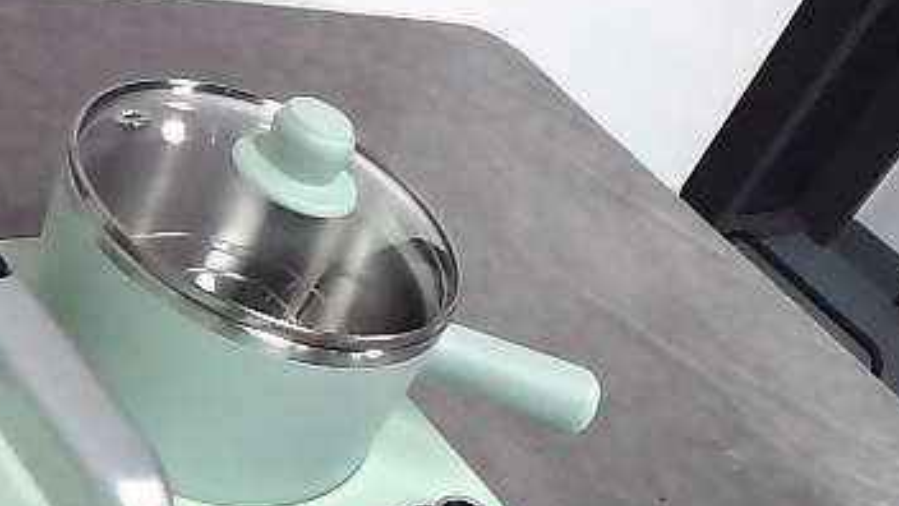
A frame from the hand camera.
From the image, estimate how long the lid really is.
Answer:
around 15.3 cm
